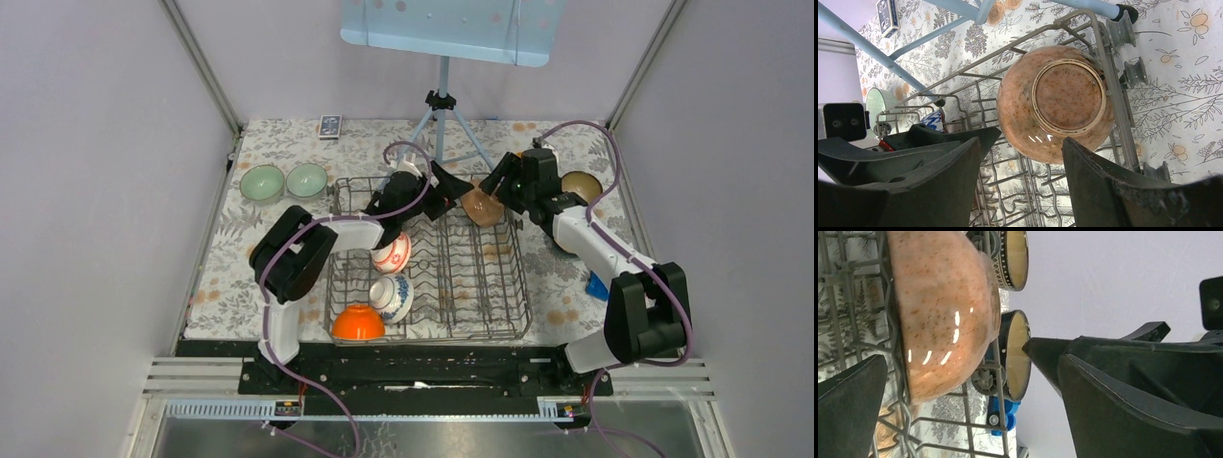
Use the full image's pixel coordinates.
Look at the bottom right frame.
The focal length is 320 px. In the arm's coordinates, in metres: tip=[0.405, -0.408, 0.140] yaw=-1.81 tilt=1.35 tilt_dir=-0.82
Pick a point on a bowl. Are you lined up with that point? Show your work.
Bowl: pixel (941, 303)
Spot straight below the gripper: (920, 356)
Offset right in the picture ~ 0.002 m
Offset up in the picture ~ 0.026 m
Picture right, in the arm's axes = (cos(yaw), sin(yaw)) = (cos(-1.81), sin(-1.81)) = (-0.237, -0.972)
Picture up, in the arm's axes = (-sin(yaw), cos(yaw)) = (0.972, -0.237)
Move = offset right * picture right + offset up * picture up = 0.002 * (-0.237, -0.972) + 0.026 * (0.972, -0.237) = (0.025, -0.008) m
New position = tip + move = (0.405, -0.408) + (0.025, -0.008) = (0.430, -0.416) m
Length of the move = sqrt(0.025**2 + (-0.008)**2) = 0.026 m
Lined up (within 0.02 m)? 0.026 >= 0.02, so no
